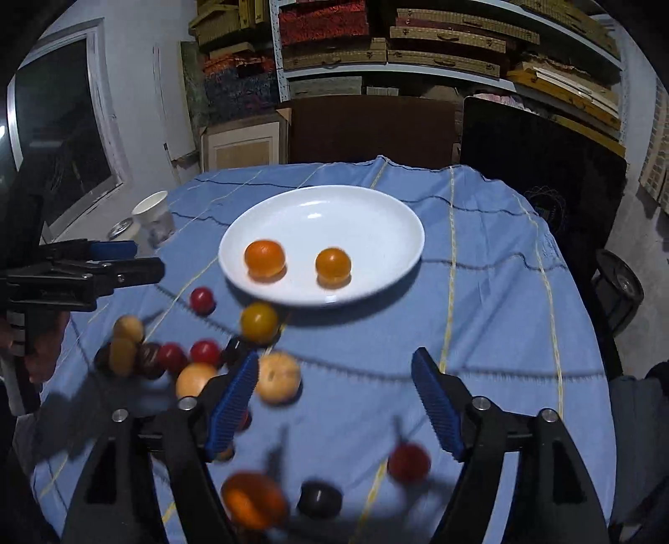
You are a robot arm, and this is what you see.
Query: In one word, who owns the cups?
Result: Unknown
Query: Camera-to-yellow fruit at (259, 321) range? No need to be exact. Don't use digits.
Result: Two hundred seventeen millimetres
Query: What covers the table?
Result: A blue cloth
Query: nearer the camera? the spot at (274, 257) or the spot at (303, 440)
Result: The spot at (303, 440)
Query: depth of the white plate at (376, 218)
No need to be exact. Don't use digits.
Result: Three hundred sixty-four millimetres
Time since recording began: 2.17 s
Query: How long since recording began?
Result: It has been 2.17 s since recording began.
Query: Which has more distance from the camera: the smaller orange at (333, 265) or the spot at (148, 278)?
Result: The smaller orange at (333, 265)
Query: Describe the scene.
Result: A table with a blue cloth holds a white plate with two small orange fruits on it. More round items in red, orange, tan and dark colours are scattered nearby, with gripper fingers in the foreground. Behind the table are shelves stacked with cases and other items.
